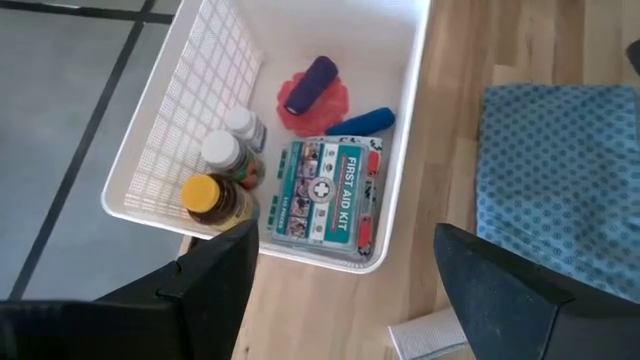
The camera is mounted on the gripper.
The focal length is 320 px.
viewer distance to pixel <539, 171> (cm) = 45
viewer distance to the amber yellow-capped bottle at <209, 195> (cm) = 41
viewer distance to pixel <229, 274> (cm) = 8
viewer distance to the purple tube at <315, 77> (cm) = 52
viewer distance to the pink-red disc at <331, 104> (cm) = 53
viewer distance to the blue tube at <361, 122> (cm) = 51
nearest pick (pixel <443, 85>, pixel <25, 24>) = pixel <443, 85>
